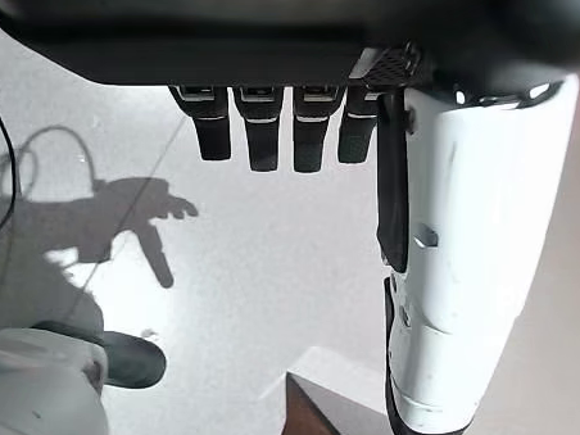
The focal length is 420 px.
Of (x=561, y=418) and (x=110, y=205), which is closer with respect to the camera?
(x=110, y=205)

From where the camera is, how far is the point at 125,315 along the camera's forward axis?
60.4 centimetres

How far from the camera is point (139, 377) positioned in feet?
1.944

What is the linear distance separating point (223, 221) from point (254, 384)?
0.259m

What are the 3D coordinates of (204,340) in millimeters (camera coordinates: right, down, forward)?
(-129, 187, 643)

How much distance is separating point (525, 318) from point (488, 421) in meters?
0.229

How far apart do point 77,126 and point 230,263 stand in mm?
309

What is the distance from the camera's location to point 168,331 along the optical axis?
62.4 cm

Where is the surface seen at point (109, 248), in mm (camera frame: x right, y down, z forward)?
(-260, 44, 606)

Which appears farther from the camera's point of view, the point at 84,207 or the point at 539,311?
the point at 539,311

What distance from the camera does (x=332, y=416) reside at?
1.846ft

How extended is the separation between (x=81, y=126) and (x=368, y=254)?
528 millimetres

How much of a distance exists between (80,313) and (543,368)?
2.987ft

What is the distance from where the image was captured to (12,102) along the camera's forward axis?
58.7 cm

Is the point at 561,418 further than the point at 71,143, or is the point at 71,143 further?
the point at 561,418

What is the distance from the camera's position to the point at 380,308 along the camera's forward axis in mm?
775

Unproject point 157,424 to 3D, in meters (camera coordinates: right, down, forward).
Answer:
(-0.186, 0.290, 0.602)

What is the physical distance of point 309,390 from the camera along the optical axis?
641mm

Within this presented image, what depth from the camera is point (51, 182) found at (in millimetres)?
591

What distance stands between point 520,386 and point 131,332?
30.38 inches

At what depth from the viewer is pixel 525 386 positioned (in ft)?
2.883
